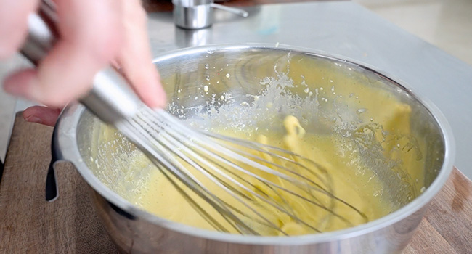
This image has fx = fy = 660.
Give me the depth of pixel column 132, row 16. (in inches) 15.2
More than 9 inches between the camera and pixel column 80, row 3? Yes.
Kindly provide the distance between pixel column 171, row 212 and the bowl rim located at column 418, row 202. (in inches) 7.0
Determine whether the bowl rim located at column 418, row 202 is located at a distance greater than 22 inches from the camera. No.
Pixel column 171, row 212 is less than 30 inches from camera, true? Yes.
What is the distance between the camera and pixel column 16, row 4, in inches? 11.2
